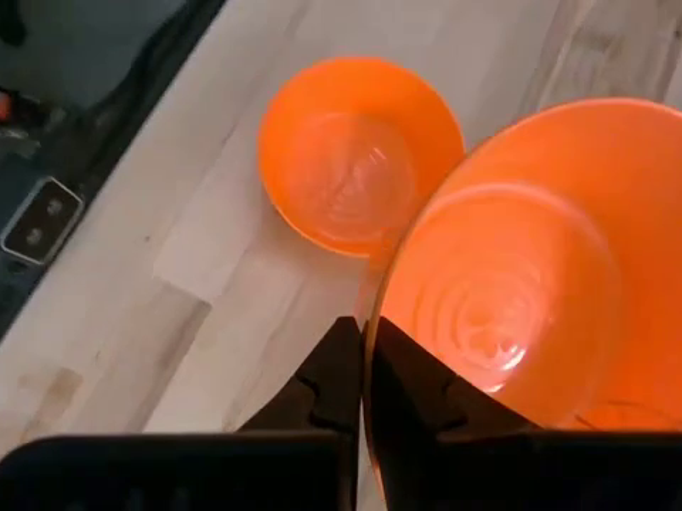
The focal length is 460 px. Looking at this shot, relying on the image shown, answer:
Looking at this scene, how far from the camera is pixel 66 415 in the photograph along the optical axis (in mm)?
251

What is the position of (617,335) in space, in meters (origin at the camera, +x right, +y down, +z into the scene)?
(0.090, 0.026, 0.153)

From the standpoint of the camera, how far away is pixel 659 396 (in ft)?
0.469

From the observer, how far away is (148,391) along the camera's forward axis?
26.1 centimetres

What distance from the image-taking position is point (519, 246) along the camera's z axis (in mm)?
146

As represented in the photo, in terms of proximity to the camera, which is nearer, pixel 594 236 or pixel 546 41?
pixel 594 236

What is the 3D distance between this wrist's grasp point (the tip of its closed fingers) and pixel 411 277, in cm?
3.5

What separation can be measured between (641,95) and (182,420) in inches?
15.75

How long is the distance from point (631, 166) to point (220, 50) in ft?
0.887

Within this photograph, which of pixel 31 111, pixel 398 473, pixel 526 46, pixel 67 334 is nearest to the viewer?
pixel 398 473

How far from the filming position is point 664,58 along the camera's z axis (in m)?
0.370

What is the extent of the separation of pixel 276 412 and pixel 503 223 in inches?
4.11

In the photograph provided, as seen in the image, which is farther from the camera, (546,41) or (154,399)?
(546,41)

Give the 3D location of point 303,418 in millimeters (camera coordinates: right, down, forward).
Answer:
(-5, 22, 61)

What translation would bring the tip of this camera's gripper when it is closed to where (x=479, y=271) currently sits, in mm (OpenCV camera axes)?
(37, -14, 35)

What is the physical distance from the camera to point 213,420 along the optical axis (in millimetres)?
263

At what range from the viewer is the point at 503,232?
0.471ft

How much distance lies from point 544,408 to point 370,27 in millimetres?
286

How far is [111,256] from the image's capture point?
0.272 metres

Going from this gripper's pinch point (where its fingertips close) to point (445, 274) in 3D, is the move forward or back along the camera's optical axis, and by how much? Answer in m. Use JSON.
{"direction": "forward", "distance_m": 0.032}

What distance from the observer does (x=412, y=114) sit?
0.293 metres

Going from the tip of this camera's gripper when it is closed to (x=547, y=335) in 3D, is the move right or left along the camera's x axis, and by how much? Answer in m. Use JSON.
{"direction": "right", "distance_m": 0.062}

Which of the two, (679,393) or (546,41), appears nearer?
(679,393)

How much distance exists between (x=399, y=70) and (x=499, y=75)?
0.355ft

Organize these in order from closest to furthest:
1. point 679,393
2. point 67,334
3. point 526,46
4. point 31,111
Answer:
point 679,393
point 67,334
point 526,46
point 31,111

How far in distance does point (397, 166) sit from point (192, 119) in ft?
0.456

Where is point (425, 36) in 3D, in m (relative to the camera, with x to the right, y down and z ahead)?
(0.062, -0.161, 0.341)
